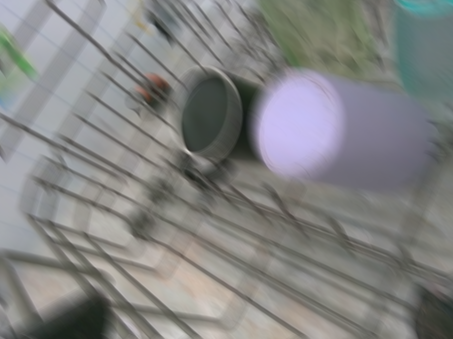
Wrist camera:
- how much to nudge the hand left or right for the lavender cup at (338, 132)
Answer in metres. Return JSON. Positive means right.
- {"right_m": 0.040}
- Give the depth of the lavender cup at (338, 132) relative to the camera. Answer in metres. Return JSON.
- {"value_m": 0.157}
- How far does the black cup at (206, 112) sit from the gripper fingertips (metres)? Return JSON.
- {"value_m": 0.213}
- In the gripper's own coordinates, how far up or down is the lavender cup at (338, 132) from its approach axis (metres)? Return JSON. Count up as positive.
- {"up_m": 0.031}
